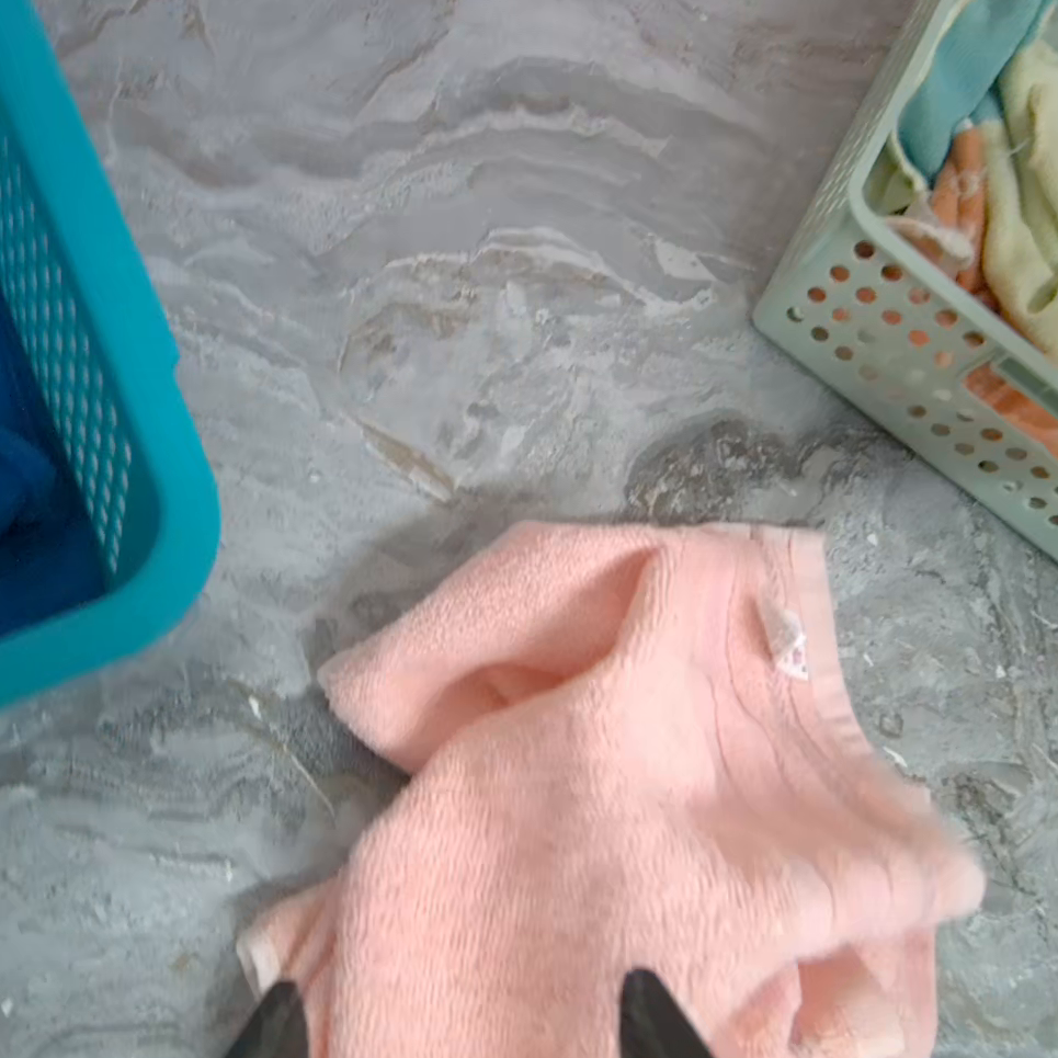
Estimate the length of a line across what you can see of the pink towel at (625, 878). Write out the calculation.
Actual size ≈ 21.9 cm
Endpoints: (332, 878), (982, 878)
Size in pixels = 982 − 332 = 650 px
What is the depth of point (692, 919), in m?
0.20
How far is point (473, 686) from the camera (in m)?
0.26
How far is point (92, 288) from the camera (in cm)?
18.6
